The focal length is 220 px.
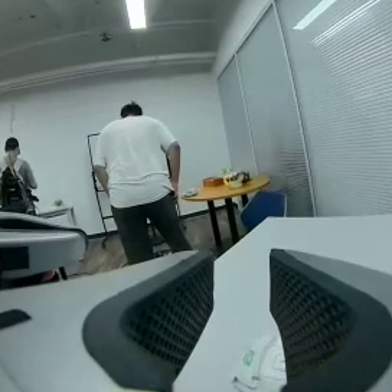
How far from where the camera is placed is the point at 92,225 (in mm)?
4148

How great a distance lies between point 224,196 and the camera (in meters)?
2.112

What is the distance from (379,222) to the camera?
0.739 metres

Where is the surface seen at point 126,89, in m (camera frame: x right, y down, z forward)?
(-1.421, -1.975, 3.904)

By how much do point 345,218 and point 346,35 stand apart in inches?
42.68

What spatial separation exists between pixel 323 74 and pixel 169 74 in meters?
3.473

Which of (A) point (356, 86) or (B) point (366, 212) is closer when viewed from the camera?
(A) point (356, 86)

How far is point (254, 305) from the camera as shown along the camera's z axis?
568mm

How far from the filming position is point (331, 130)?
130.2 cm

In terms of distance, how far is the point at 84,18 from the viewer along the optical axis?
304.1 cm

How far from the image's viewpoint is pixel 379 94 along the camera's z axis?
0.823m

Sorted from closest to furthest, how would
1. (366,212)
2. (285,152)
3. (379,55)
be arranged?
(379,55) < (366,212) < (285,152)

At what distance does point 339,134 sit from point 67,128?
14.555ft

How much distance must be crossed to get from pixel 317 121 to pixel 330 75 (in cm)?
38.5

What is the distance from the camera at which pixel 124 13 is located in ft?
10.138

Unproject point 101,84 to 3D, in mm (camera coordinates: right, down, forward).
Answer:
(-1919, -2067, 3840)

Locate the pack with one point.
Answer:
(263,369)

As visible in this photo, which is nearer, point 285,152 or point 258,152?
point 285,152
